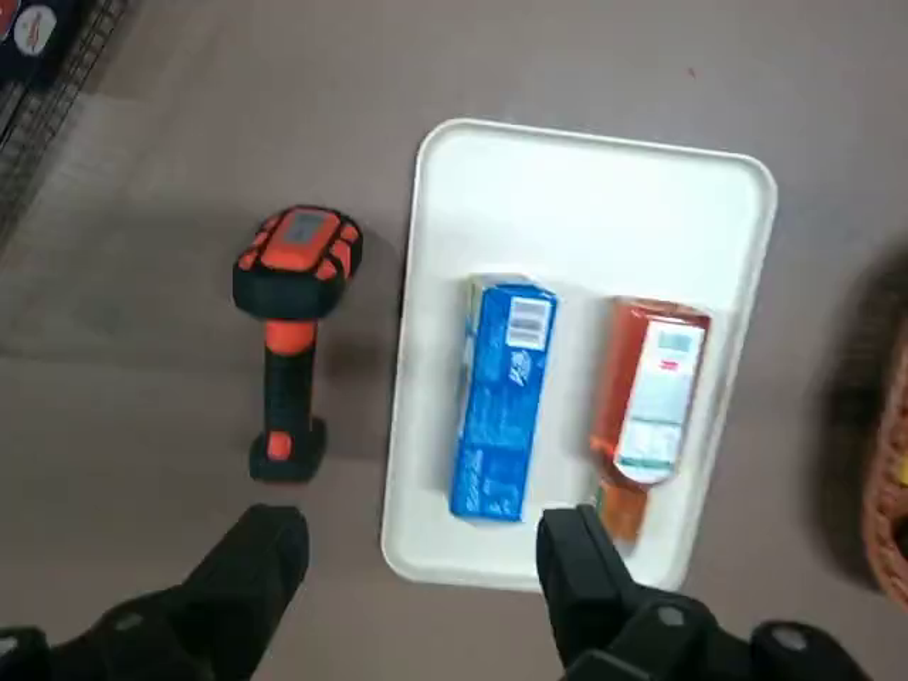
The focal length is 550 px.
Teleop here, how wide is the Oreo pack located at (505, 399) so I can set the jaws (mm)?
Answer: 54
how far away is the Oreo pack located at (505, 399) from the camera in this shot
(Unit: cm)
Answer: 38.8
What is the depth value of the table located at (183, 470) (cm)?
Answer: 46.2
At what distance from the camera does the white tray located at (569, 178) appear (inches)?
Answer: 15.9
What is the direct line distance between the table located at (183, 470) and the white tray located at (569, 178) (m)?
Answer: 0.394
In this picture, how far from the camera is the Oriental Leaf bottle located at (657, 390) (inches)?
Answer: 15.0
